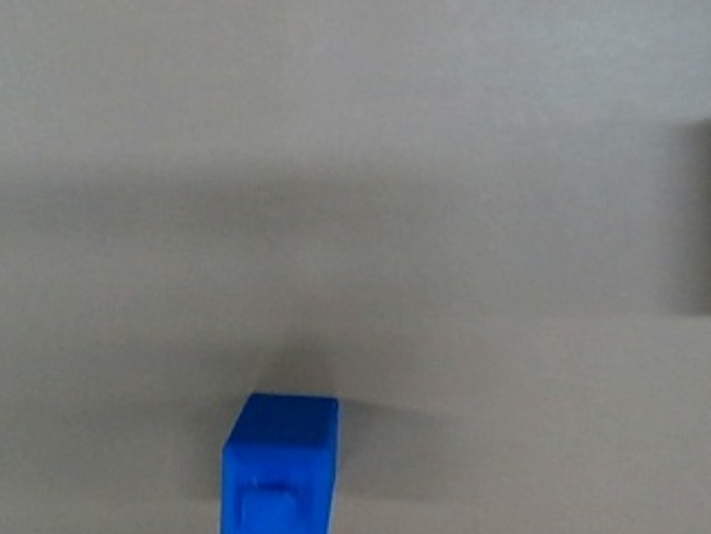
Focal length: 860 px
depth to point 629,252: 403 millimeters
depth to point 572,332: 413 millimeters
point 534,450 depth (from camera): 424 millimeters
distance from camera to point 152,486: 447 millimeters
